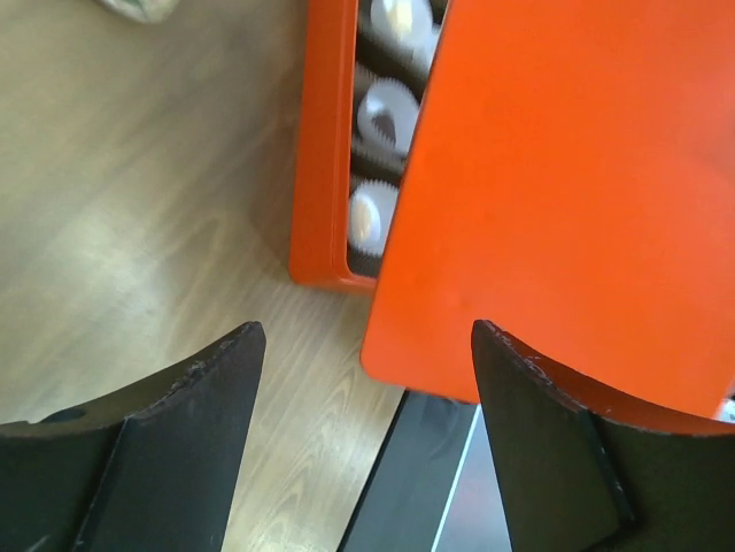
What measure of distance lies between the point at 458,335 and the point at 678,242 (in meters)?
0.115

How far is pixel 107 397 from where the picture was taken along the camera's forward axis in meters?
0.086

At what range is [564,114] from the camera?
0.205 metres

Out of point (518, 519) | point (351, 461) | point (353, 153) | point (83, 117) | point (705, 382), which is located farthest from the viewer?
point (351, 461)

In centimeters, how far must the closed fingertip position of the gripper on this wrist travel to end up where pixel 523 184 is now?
11.6

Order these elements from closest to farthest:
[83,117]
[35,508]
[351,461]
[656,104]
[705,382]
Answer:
[35,508] < [656,104] < [705,382] < [83,117] < [351,461]

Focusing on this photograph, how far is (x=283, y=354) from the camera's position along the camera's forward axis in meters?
0.340

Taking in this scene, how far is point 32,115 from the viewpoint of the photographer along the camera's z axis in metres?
0.235

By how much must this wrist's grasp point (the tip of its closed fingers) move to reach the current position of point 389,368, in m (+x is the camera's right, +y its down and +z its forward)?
(0.012, 0.032, 0.090)

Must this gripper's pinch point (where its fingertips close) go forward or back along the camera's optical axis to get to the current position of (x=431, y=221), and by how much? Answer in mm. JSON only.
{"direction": "forward", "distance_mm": 72}

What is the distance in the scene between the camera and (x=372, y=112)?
39.8 centimetres

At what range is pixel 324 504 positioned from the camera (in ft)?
1.170

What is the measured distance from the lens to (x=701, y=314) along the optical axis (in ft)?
0.729

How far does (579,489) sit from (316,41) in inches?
15.16

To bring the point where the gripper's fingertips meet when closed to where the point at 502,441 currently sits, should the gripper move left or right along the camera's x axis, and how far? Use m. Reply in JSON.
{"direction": "right", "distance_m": 0.037}

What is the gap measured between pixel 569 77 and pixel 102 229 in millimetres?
258

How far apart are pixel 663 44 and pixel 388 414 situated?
0.344m

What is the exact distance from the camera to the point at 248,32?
341mm

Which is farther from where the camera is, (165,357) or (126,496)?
(165,357)

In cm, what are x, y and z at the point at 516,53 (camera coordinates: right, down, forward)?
(6.6, -10.0, 20.1)

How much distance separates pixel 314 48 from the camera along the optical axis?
1.224 feet

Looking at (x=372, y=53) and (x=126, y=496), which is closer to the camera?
(x=126, y=496)

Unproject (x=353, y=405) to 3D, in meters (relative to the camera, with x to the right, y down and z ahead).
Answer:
(-0.015, 0.114, 0.390)

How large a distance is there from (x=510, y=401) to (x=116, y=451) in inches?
3.32

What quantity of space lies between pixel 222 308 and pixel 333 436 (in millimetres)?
147

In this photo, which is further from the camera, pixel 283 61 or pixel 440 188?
pixel 283 61

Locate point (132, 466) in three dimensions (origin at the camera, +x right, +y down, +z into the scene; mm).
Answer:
(-37, 30, 68)
